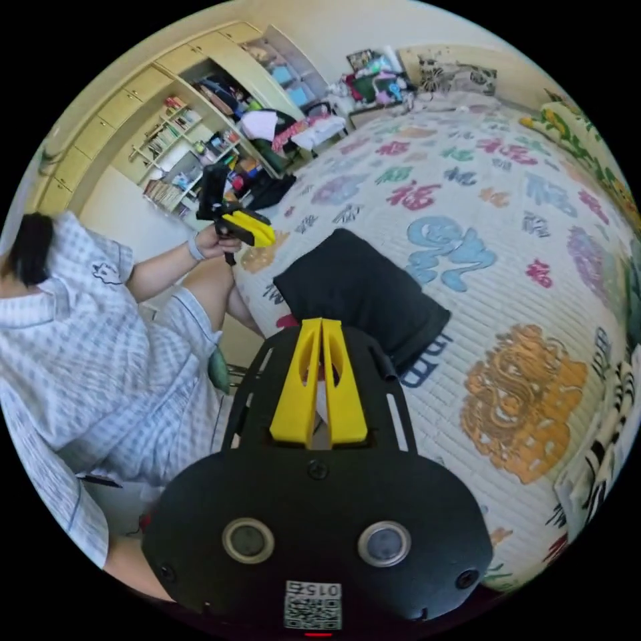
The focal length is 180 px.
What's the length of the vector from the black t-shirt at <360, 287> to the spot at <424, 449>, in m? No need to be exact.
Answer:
0.23 m
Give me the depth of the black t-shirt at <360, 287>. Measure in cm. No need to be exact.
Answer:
27 cm
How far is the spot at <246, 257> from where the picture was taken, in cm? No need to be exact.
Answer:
56 cm
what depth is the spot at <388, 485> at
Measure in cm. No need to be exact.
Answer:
4 cm
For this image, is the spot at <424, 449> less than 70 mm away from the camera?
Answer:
No
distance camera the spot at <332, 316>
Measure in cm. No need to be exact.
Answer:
28 cm
